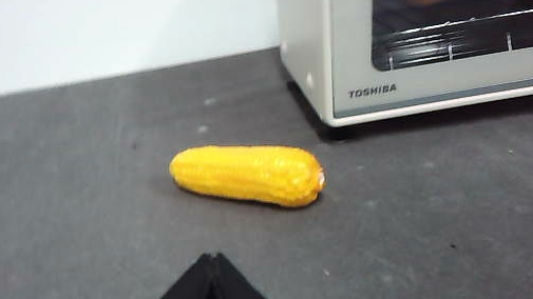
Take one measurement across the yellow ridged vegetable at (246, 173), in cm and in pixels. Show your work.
True size ≈ 4.3 cm
Endpoints: (243, 199), (251, 147)
Size in pixels = sqrt((251 - 243)^2 + (199 - 147)^2) = 53 px
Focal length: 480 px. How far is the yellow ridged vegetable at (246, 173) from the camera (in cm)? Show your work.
Distance = focal length * true size / size in pixels = 480 * 4.3 / 53 = 38.9 cm
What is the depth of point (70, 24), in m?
0.71
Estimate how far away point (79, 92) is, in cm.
71.3
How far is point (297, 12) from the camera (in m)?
0.47
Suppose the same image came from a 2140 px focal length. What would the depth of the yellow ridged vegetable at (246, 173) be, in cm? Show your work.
Distance = focal length * true size / size in pixels = 2140 * 4.3 / 53 = 173.6 cm
